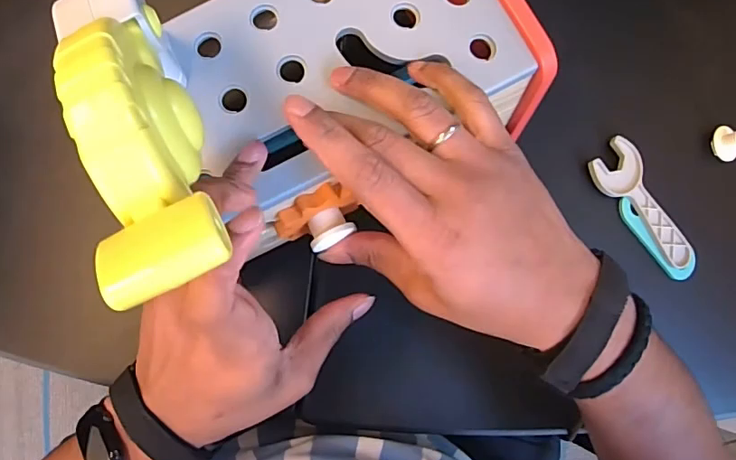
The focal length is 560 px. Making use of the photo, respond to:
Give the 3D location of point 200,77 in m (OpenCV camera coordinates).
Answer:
(-0.091, -0.083, 0.285)

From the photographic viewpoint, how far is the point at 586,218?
456 millimetres

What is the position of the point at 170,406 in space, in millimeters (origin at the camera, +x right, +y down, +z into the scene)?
(-100, 95, 270)

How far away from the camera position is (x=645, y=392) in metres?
0.281

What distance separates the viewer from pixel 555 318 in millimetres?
261

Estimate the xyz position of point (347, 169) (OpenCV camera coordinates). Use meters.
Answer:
(-0.008, -0.026, 0.236)

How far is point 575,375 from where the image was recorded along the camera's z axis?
0.868 feet

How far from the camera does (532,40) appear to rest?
0.291m

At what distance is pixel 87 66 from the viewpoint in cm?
14.9

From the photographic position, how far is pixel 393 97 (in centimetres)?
25.9

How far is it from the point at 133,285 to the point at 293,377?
0.162 meters

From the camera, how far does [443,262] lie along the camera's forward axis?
244 mm

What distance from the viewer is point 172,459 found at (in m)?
0.273
